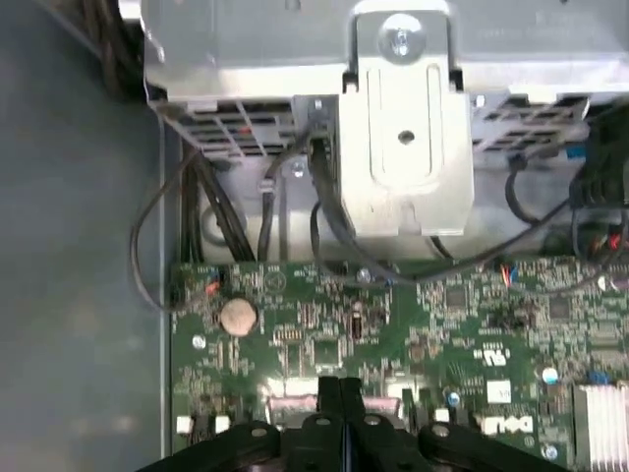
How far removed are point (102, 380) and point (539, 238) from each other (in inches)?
9.38

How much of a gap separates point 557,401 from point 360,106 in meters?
0.197

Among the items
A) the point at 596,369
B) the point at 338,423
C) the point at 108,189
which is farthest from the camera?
the point at 596,369

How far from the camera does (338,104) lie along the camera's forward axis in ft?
0.472

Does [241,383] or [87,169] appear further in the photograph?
[241,383]

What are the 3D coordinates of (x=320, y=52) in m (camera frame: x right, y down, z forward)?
(0.003, -0.070, 0.145)

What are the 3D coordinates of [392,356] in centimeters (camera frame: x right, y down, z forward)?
(4.5, 6.5, 21.9)

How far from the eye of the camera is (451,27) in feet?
0.473

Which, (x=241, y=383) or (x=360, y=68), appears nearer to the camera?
(x=360, y=68)

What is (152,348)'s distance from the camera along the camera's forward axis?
20.4cm

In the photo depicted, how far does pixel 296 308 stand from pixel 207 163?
99mm

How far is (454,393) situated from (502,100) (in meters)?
0.149

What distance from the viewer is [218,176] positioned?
0.242 meters

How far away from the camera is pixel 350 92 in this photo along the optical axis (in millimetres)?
146

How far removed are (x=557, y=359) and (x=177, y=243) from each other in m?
0.229

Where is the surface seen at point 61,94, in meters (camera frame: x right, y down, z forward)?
(-0.086, -0.050, 0.132)

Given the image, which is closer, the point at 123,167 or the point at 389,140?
the point at 389,140

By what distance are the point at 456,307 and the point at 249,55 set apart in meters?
0.167

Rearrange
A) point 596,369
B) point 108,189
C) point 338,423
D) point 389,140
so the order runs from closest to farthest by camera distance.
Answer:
1. point 338,423
2. point 389,140
3. point 108,189
4. point 596,369

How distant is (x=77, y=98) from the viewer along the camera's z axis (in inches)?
5.59

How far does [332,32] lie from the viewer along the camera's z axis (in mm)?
145

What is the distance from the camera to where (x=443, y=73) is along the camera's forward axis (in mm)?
142

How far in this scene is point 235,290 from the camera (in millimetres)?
222
